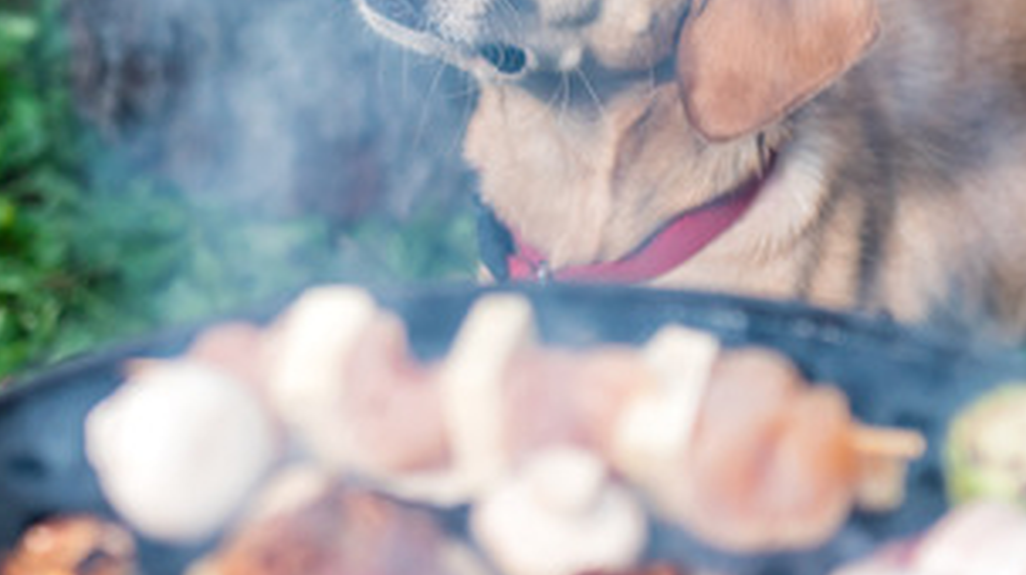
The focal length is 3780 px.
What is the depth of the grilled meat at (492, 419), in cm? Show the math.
Edges: (87, 424), (923, 440)
Real size ≈ 23.1 cm
Size in the image = √((923 - 87)² + (440 - 424)²) = 836 px
Distance = focal length · real size / size in the image = 3780 · 23.1 / 836 = 104.4 cm
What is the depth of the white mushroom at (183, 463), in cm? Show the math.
Edges: (243, 382), (115, 511)
Real size ≈ 5.0 cm
Size in the image = √((243 - 115)² + (511 - 382)²) = 182 px
Distance = focal length · real size / size in the image = 3780 · 5.0 / 182 = 103.8 cm
